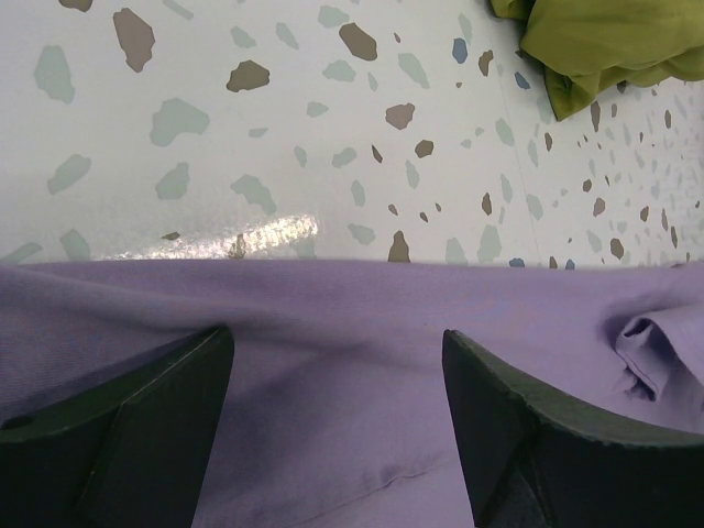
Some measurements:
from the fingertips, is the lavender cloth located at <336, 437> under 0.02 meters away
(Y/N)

N

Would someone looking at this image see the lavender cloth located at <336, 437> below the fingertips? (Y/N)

Y

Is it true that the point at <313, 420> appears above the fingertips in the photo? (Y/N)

N

